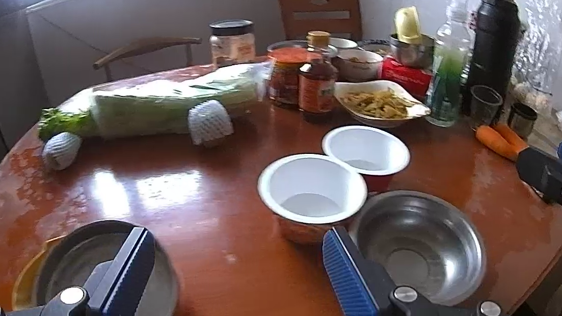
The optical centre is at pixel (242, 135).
Report x, y, z in centimeters for the sauce bottle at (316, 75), relative to the camera, with axes x right, y down, z forward.

[12.1, -12.0, 48.5]

